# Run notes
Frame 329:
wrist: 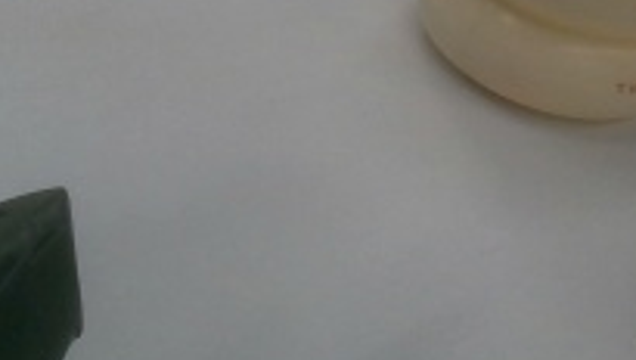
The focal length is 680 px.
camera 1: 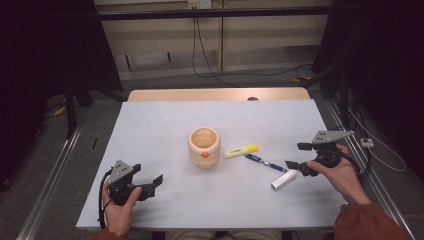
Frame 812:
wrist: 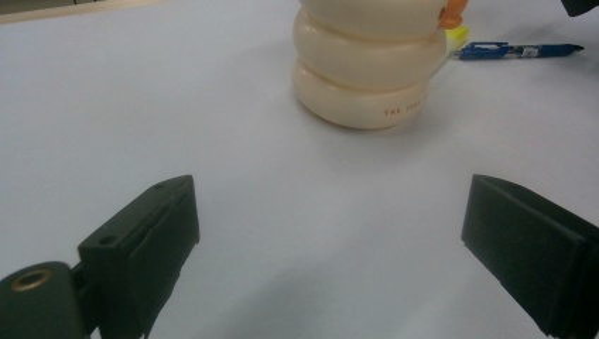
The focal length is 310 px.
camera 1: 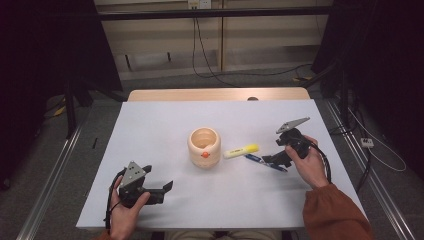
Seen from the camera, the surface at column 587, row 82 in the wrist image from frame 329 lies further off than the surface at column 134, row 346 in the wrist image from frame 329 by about two inches.
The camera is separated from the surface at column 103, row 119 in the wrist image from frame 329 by eight inches.
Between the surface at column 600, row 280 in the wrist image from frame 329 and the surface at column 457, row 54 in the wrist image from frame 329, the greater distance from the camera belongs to the surface at column 457, row 54 in the wrist image from frame 329.
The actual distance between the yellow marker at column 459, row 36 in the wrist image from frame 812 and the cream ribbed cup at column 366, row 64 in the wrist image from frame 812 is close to eight inches.
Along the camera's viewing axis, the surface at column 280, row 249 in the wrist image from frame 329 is seven inches out.
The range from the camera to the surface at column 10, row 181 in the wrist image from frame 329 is seven inches.
